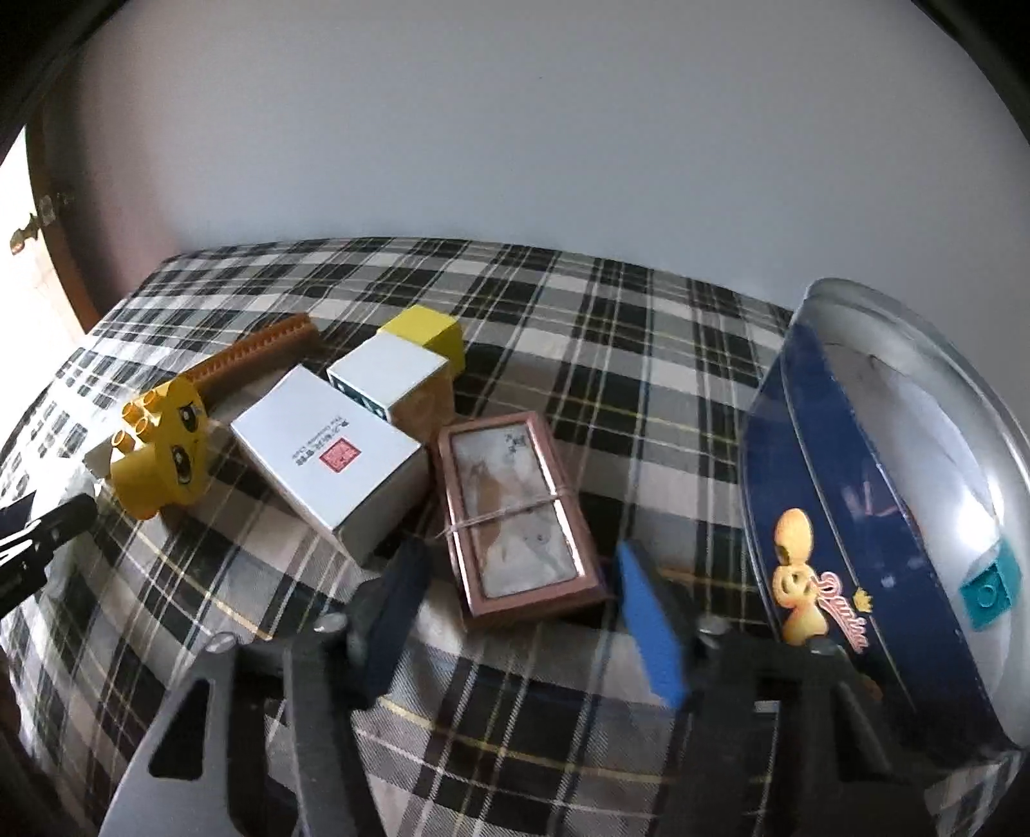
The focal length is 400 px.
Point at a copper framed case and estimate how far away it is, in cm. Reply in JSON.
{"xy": [527, 562], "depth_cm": 10.9}
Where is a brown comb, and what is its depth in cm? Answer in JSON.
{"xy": [277, 347], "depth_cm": 17.5}
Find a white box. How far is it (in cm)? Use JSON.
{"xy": [352, 475], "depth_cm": 11.4}
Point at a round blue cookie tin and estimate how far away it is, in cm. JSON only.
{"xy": [856, 475], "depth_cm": 7.8}
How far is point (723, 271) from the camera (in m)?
0.249
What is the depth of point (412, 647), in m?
0.105
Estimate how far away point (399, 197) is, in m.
0.266
